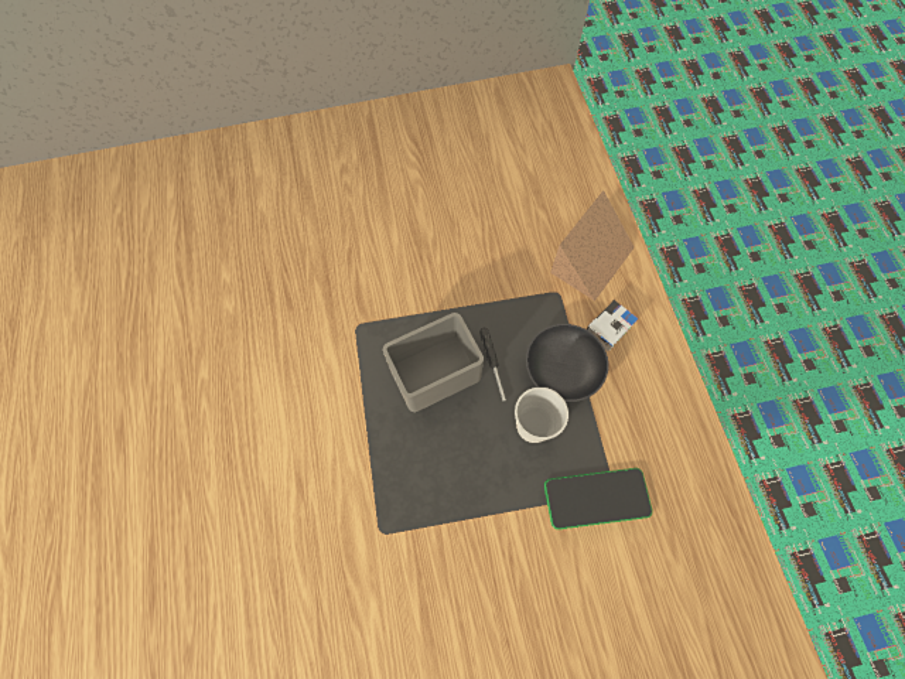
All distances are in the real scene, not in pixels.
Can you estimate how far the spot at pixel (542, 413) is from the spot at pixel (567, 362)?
approximately 9 cm
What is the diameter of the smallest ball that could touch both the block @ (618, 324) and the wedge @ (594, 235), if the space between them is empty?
approximately 2 cm
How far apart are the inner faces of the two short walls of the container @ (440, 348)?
approximately 11 cm
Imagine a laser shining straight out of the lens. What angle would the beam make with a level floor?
approximately 69°
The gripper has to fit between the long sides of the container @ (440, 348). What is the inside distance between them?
approximately 8 cm
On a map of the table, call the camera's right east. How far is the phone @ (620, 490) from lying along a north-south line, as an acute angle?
approximately 85°
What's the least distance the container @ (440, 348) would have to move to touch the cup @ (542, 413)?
approximately 7 cm
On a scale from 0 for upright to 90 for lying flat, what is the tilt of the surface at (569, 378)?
approximately 90°
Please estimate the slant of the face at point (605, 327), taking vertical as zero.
approximately 89°
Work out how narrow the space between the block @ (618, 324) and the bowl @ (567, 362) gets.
approximately 1 cm
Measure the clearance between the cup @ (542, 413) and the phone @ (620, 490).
approximately 5 cm
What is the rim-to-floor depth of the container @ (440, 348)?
approximately 8 cm
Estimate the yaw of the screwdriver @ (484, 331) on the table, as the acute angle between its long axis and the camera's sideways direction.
approximately 76°
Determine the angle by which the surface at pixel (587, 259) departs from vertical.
approximately 45°
